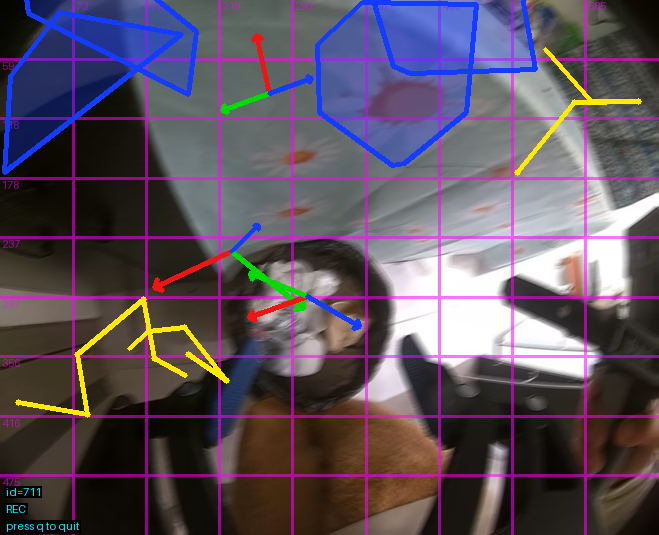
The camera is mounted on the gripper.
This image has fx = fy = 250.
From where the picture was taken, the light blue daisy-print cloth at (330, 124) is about 3.0 inches away.
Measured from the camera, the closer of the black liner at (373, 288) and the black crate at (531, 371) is the black liner.
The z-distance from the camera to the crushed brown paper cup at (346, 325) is 16.6 inches.
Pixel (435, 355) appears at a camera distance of 44.5 inches.
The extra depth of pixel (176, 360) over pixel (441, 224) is 16.9 inches.
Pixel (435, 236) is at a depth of 13.3 inches.
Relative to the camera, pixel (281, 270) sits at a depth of 15.2 inches.
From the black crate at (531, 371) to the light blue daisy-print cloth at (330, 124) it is 49.3 inches.
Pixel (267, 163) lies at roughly 3.9 inches from the camera.
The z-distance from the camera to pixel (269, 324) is 15.5 inches.
